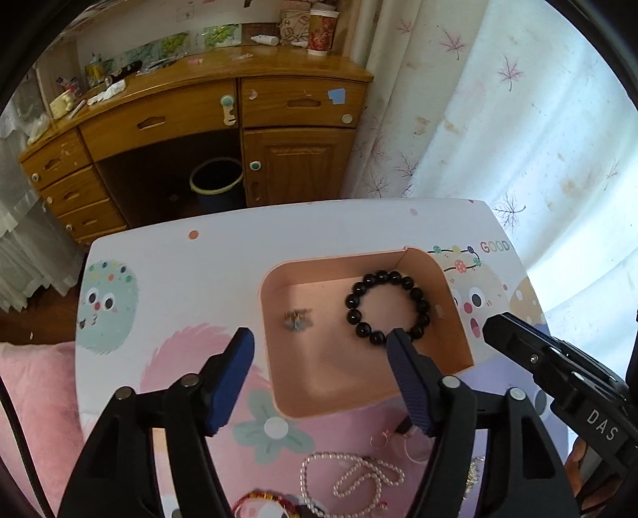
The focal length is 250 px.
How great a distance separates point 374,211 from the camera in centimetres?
31.5

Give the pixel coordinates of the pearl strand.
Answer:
(375, 469)

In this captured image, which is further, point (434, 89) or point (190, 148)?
point (190, 148)

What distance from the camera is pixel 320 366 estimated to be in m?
0.21

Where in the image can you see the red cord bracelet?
[263, 503]

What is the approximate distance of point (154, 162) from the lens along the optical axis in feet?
2.79

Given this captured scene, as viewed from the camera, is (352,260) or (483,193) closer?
(352,260)

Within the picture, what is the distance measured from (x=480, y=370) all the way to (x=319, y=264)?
22.5cm

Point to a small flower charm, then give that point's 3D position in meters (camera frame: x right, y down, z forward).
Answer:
(297, 319), at (-0.019, 0.046, 0.225)

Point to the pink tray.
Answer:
(279, 383)

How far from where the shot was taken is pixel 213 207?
90.8cm

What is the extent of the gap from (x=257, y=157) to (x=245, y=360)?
69.3 centimetres

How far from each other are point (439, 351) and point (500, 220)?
0.31 m

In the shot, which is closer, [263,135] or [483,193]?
[483,193]

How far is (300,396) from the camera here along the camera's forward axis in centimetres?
19.5

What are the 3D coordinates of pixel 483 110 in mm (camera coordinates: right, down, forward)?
(271, -261, 267)

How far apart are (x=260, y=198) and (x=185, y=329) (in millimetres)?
683

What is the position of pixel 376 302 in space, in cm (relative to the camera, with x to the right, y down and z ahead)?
(6.1, 3.4, 24.8)

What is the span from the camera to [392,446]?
7.10 inches

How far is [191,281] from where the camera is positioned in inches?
9.23

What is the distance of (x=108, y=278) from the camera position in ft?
0.71

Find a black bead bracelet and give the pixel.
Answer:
(389, 307)
